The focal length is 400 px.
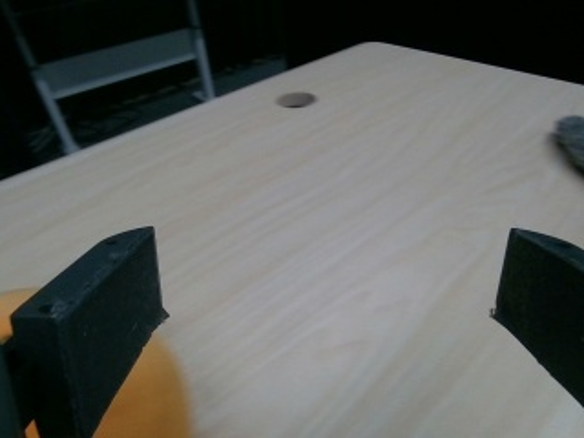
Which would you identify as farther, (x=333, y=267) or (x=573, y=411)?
(x=333, y=267)

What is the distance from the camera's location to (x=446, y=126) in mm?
413

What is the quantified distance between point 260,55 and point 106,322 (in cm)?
267.8

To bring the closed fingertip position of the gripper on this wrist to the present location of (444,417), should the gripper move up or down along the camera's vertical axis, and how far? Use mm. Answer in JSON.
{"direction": "down", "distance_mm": 89}

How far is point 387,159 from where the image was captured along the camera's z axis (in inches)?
14.66

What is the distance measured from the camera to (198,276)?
27.7cm

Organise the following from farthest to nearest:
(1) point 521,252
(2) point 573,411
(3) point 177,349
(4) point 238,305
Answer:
(4) point 238,305 > (3) point 177,349 > (2) point 573,411 > (1) point 521,252

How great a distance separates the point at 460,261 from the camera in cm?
26.9

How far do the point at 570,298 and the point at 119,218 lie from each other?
0.327 meters

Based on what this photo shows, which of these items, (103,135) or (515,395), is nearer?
(515,395)

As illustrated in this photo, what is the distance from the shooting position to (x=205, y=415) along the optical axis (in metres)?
0.202

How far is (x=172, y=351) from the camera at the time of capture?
0.763ft

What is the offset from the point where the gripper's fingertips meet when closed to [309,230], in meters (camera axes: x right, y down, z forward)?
(0.003, 0.002, 0.191)

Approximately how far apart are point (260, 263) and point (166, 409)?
11.1 cm

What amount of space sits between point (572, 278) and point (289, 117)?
408 mm

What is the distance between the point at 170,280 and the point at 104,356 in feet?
0.693

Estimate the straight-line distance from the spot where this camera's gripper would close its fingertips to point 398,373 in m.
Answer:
0.132

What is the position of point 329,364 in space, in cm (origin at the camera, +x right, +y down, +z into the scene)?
(2.1, 8.0, 21.8)

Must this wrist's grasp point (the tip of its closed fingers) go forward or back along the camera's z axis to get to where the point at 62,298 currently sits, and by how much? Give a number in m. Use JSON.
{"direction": "back", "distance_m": 0.048}

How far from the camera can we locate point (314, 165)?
375 mm

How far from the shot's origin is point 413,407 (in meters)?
0.196

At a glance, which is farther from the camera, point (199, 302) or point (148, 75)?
point (148, 75)

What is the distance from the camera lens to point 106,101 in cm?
220.3

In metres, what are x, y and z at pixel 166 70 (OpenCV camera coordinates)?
(-0.731, -0.871, 2.313)

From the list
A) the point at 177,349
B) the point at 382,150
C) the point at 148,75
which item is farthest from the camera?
the point at 148,75

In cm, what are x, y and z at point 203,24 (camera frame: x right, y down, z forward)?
(-48.2, -105.8, 214.8)
